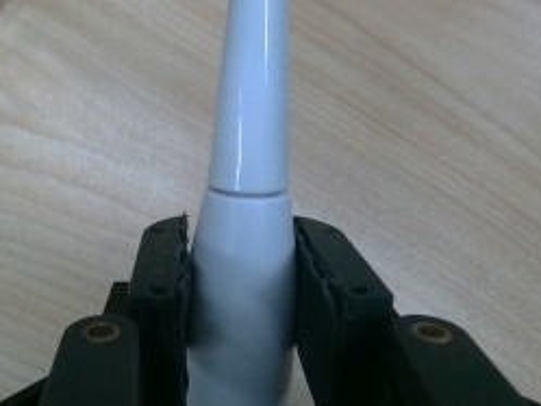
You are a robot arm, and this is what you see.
more distant: point column 518, row 363 or point column 229, row 396 - Point column 518, row 363.
nearer the camera, point column 483, row 331 or point column 196, row 294 - Point column 196, row 294.
which farther point column 489, row 113 or point column 111, row 239 - Point column 489, row 113.
